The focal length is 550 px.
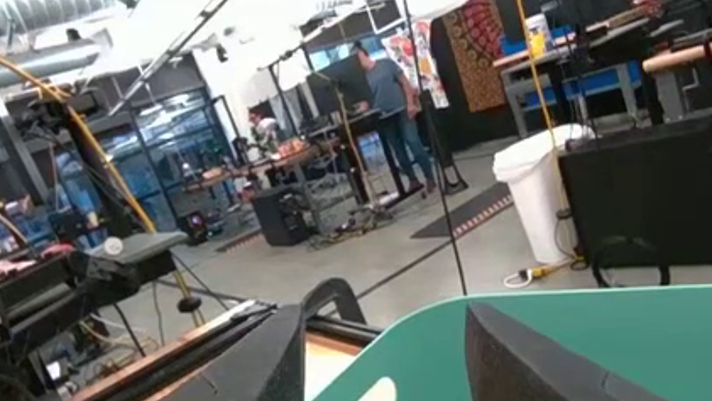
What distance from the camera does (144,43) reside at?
17.249 feet

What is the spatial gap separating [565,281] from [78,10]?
4.104 m

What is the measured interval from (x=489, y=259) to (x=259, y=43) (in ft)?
11.498

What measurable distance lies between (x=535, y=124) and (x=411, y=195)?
1.380 metres

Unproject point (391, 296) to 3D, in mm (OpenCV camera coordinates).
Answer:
(197, 540, 3070)

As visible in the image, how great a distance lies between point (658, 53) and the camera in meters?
2.485

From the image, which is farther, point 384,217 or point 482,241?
point 384,217

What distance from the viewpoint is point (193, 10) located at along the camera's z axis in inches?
209.38

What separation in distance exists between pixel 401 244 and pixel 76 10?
10.291 ft

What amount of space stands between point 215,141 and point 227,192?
0.509 meters

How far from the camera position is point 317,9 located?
552.0 centimetres

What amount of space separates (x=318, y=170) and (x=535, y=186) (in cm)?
280.8

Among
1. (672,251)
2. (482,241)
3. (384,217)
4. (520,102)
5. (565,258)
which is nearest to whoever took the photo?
(672,251)

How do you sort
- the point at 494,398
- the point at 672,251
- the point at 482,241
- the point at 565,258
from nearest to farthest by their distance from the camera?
the point at 494,398 < the point at 672,251 < the point at 565,258 < the point at 482,241

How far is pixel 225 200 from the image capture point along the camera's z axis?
17.951 ft

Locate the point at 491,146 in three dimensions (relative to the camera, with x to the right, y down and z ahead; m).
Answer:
(1.404, -0.556, 5.824)

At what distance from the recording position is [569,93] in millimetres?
3455

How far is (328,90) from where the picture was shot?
443.5cm

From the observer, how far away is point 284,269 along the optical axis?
14.011ft

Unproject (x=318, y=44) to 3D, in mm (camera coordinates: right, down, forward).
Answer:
(-372, -1536, 5563)

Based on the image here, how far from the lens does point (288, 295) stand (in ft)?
11.909

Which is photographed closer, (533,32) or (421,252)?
(533,32)

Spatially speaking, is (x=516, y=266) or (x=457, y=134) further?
(x=457, y=134)
